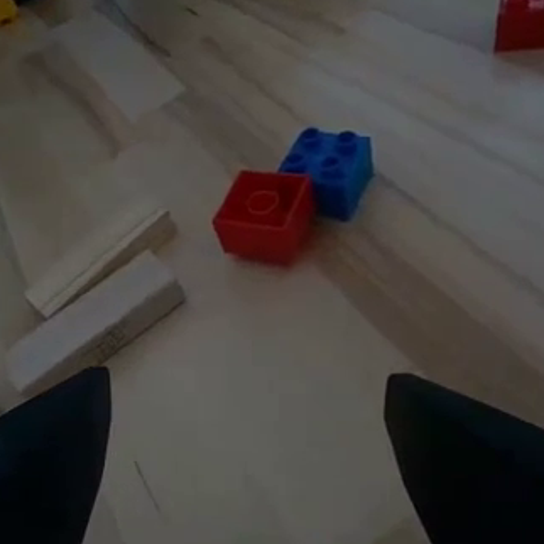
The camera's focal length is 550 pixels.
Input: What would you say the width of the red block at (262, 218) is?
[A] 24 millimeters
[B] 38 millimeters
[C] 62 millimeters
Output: B
